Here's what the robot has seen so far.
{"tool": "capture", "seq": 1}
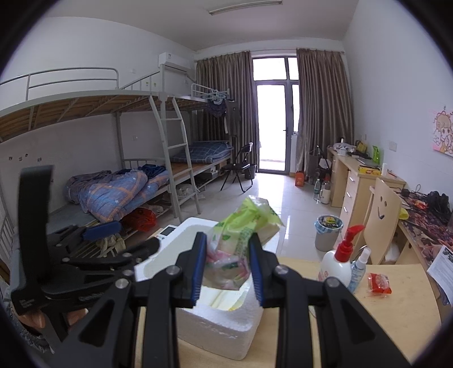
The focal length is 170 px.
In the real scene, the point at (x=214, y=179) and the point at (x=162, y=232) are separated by 2.9 meters, point to point.
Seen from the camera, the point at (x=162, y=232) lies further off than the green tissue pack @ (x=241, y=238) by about 0.4 meters.
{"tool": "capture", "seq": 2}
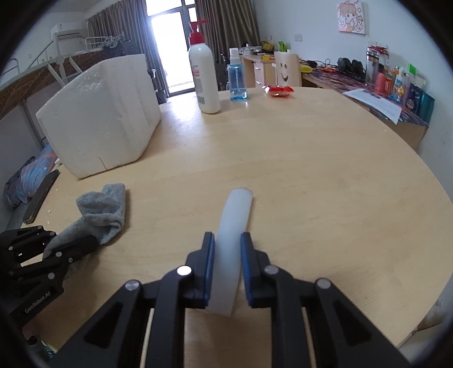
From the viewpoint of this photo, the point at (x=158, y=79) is 2.7 meters away.
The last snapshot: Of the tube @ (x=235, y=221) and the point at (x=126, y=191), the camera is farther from the point at (x=126, y=191).
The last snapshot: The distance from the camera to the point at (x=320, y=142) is 0.2 meters.
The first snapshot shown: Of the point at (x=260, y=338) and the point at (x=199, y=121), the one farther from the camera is the point at (x=199, y=121).
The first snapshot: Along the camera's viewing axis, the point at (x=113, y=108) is 1.6 meters out.
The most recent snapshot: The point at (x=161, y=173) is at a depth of 0.2 meters.
